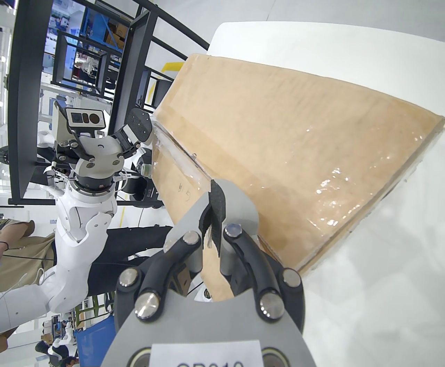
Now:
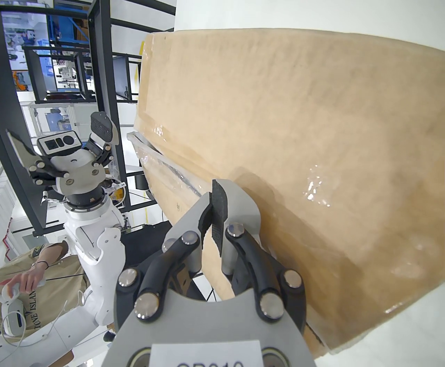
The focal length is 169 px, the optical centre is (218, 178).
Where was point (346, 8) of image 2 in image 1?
[336, 75]
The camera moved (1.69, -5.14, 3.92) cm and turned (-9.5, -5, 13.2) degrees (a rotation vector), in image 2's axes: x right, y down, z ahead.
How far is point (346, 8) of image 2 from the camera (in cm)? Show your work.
In image 1: (336, 75)
Lens distortion: too large to triangulate
Estimated depth ≈ 16.1 cm
